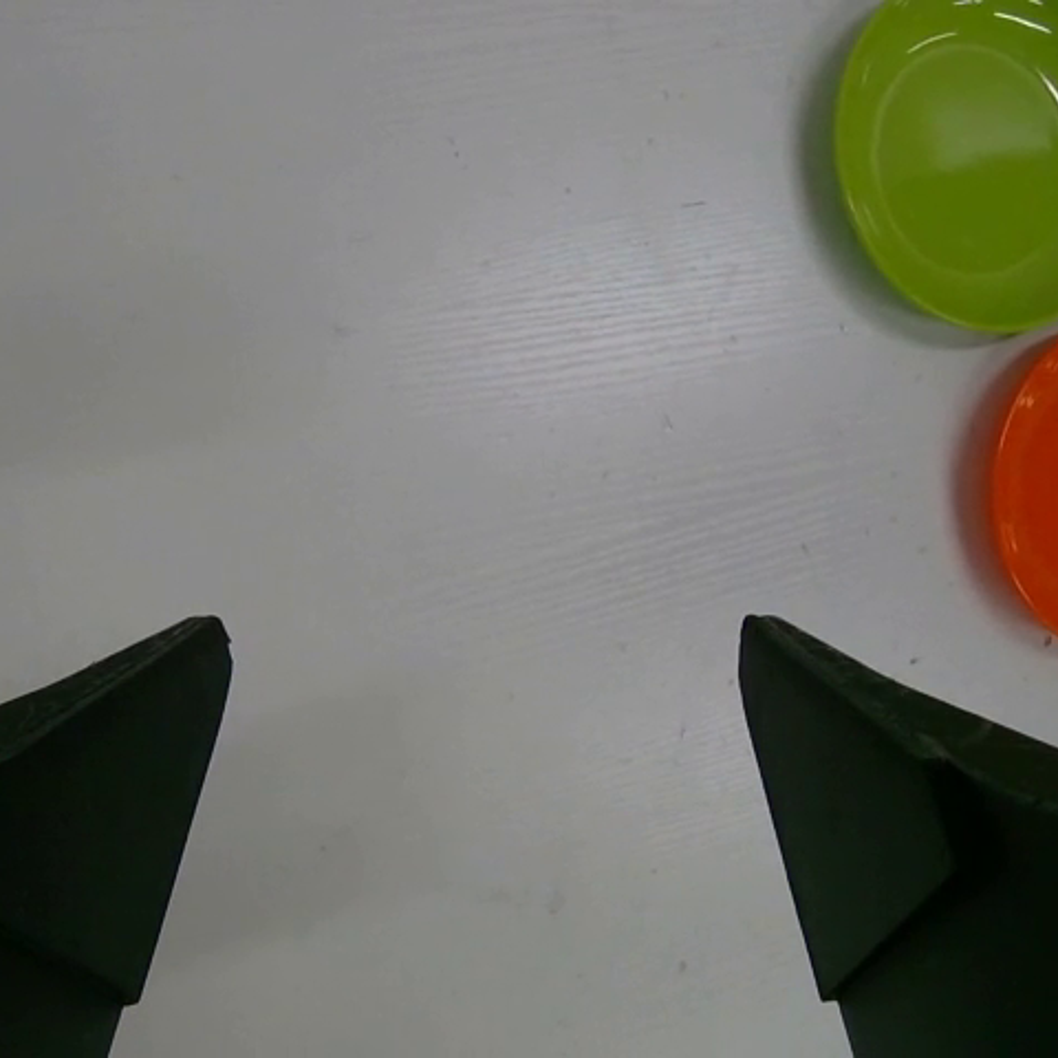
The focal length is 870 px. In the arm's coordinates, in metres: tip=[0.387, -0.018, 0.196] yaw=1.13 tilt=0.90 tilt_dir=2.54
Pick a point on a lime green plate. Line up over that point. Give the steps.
Lime green plate: pixel (992, 120)
Spot straight below the gripper: (401, 584)
Gap right in the image ~ 0.250 m
Gap up in the image ~ 0.193 m
Image right, in the arm's axes = (cos(yaw), sin(yaw)) = (cos(1.13), sin(1.13)) = (0.427, 0.904)
Image up, in the arm's axes = (-sin(yaw), cos(yaw)) = (-0.904, 0.427)
Move = gap right * image right + gap up * image up = 0.250 * (0.427, 0.904) + 0.193 * (-0.904, 0.427) = (-0.068, 0.308) m
New position = tip + move = (0.387, -0.018) + (-0.068, 0.308) = (0.319, 0.290) m
Length of the move = sqrt((-0.068)**2 + 0.308**2) = 0.315 m
Already lined up (within 0.02 m)? 0.315 >= 0.02, so no
